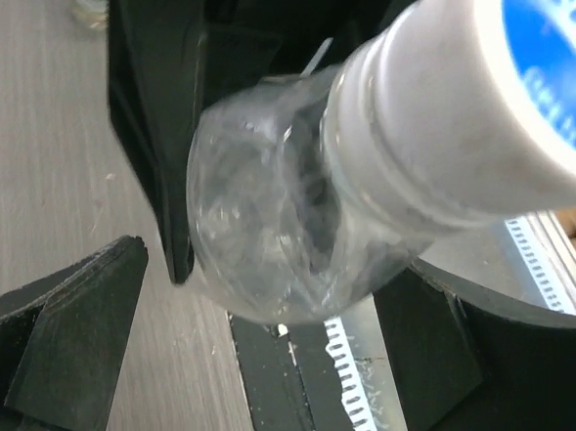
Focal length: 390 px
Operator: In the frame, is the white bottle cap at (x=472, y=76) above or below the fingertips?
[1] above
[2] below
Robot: 1
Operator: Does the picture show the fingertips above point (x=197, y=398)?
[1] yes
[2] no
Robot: 1
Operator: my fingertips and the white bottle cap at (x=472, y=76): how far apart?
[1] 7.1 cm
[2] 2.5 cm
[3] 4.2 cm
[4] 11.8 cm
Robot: 4
